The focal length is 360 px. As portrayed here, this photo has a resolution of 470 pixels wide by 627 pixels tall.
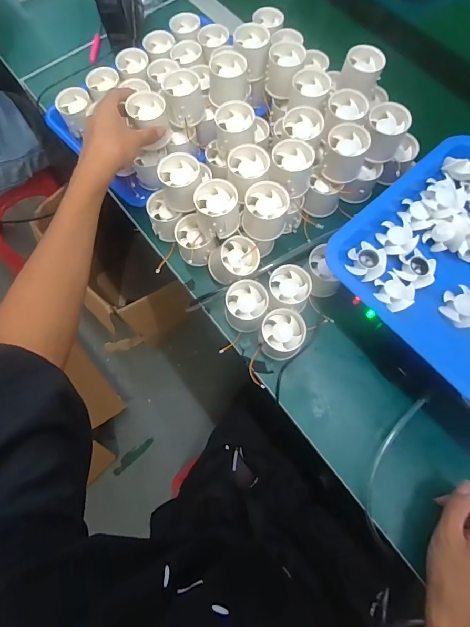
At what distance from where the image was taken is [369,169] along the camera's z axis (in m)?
0.490

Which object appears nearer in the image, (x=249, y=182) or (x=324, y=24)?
(x=249, y=182)

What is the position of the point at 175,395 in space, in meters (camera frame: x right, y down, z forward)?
(-0.190, 0.258, 1.154)

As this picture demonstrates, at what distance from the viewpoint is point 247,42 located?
1.633 ft

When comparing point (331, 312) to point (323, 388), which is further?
point (331, 312)

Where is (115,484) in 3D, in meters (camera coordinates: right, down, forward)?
(-0.354, 0.504, 1.090)

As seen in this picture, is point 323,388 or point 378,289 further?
point 323,388

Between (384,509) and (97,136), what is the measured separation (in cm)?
51.9

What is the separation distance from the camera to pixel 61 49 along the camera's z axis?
643 millimetres

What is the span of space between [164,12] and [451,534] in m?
0.914

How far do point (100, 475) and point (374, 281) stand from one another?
1.008 meters

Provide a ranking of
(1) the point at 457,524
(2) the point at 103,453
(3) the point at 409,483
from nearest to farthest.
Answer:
(1) the point at 457,524, (3) the point at 409,483, (2) the point at 103,453

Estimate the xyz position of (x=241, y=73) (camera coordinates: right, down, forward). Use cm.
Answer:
(0.9, -33.2, 47.7)

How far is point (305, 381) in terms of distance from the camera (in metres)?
0.453

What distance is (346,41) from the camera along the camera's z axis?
0.914 metres

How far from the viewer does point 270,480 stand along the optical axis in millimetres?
560

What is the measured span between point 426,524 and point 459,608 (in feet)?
0.255

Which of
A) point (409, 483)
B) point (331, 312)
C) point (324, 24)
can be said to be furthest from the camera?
point (324, 24)

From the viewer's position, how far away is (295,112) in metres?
0.450

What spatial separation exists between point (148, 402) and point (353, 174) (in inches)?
36.69

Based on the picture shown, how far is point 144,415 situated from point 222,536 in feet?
2.412

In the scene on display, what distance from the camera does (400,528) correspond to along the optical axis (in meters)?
0.408

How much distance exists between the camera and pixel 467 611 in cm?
34.4
